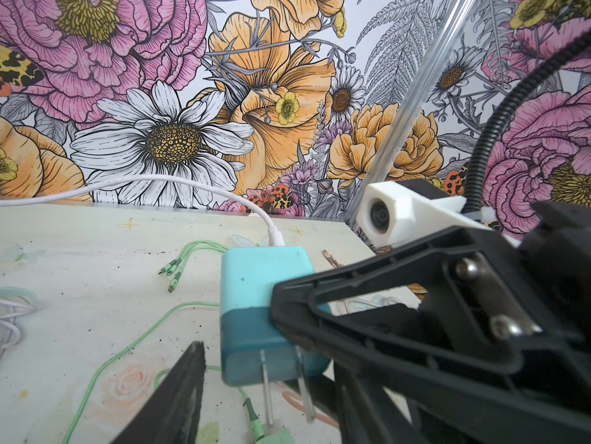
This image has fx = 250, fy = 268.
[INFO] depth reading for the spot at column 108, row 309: 29.7 centimetres
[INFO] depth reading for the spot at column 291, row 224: 65.9 centimetres
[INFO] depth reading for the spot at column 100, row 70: 36.7 centimetres
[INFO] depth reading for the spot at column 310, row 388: 9.8 centimetres
